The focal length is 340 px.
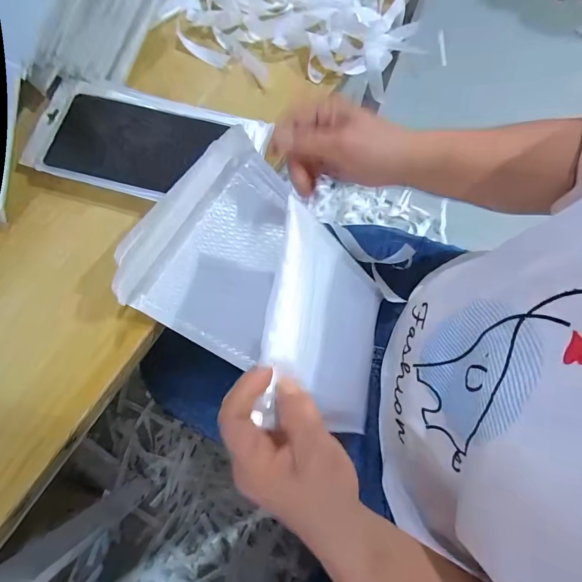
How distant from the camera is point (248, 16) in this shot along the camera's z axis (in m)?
0.427

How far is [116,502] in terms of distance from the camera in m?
0.852

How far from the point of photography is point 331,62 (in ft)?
1.382

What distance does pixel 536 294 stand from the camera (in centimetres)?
22.3

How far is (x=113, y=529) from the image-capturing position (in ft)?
2.773

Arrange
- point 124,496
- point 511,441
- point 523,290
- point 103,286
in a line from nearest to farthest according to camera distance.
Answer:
point 511,441 → point 523,290 → point 103,286 → point 124,496

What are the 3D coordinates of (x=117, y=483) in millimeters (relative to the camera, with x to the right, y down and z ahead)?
(-437, 487, 861)

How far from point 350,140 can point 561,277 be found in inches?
7.27

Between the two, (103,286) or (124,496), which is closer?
(103,286)

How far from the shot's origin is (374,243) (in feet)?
1.536

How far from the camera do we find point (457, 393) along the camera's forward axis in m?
0.267

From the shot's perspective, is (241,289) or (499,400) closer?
(499,400)

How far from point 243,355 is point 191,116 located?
28.0 cm

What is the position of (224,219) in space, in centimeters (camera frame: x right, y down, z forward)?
(-6.8, -7.3, 34.9)

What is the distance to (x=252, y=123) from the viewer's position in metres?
0.401

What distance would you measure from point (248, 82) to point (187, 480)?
94.1cm

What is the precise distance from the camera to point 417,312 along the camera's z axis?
1.156ft

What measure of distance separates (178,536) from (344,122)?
1.035 metres

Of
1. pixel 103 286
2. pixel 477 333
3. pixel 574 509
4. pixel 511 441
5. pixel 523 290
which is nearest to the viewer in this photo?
pixel 574 509

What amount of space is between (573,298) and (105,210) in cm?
42.7

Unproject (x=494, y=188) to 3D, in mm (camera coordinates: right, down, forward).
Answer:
(197, -100, 332)

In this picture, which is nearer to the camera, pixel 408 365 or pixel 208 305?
pixel 408 365

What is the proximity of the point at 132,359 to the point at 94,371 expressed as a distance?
35 millimetres
